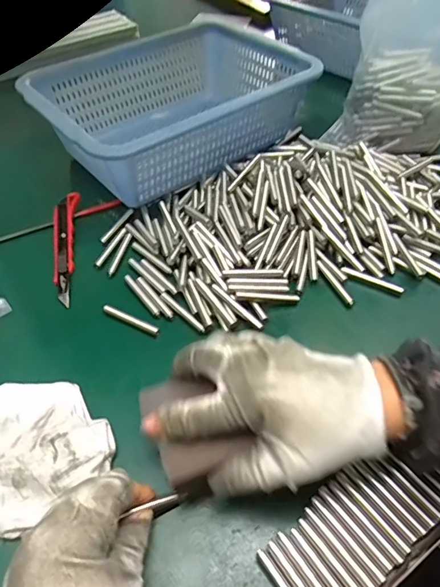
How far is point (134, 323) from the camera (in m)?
0.396
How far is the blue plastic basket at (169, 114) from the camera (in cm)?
57.6
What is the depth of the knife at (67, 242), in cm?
46.5
